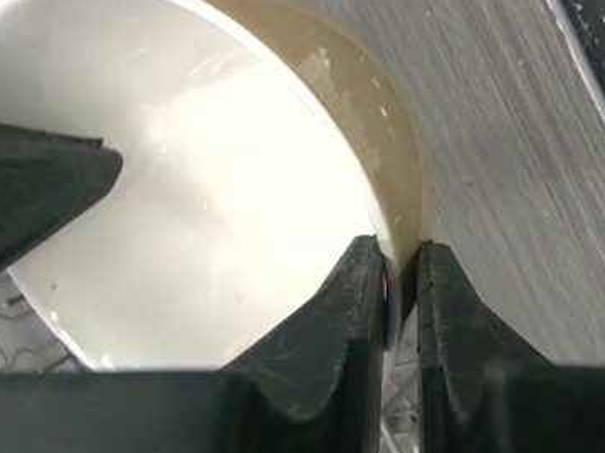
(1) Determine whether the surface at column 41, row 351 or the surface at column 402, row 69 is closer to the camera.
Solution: surface at column 402, row 69
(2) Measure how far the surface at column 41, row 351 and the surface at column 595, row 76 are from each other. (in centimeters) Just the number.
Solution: 51.5
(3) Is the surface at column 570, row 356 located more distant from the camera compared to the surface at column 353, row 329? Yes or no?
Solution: yes
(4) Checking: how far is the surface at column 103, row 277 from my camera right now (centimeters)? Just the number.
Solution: 20.6
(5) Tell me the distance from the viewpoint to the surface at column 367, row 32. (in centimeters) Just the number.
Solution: 37.2
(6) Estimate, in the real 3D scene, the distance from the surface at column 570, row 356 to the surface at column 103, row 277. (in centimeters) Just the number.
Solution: 26.2
